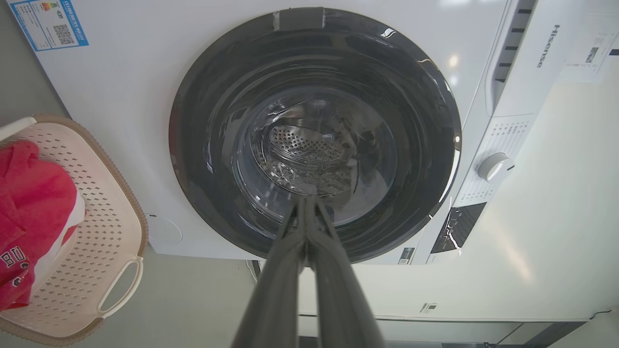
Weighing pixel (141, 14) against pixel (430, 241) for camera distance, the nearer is pixel (141, 14).
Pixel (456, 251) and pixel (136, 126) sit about 0.737 metres from each other.
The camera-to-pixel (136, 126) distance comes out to 0.403 metres.
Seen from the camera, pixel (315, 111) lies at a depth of 0.395 metres.
